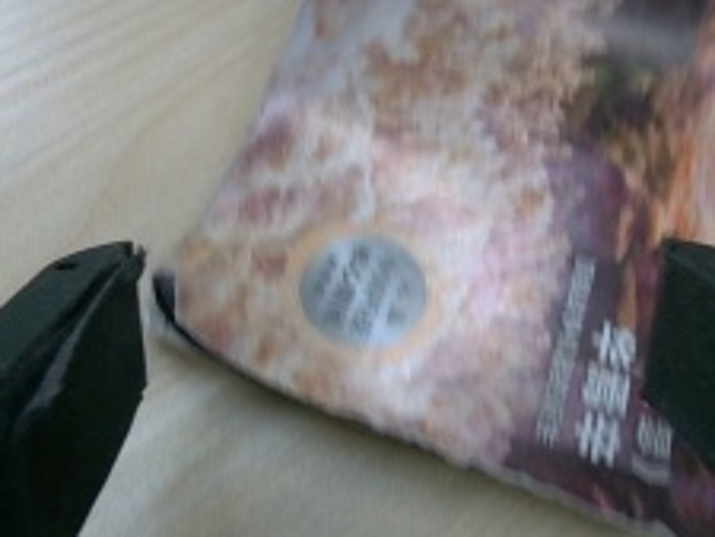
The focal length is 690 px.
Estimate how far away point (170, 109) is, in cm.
16.0
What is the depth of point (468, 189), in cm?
14.6
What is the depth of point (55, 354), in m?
0.073
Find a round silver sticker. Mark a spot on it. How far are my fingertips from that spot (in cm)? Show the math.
Where the fingertips would meet: at (402, 274), depth ≈ 11.4 cm
Round silver sticker: at (363, 284), depth ≈ 13.7 cm
Ahead = object depth − fingertip depth = 13.7 − 11.4 = 2.3 cm
Right of the fingertips ≈ -0.6 cm
Down from the fingertips ≈ 0.3 cm
Total distance = √(ahead² + right² + down²) = √(2.3² + (-0.6)² + 0.3²) = 2.4 cm
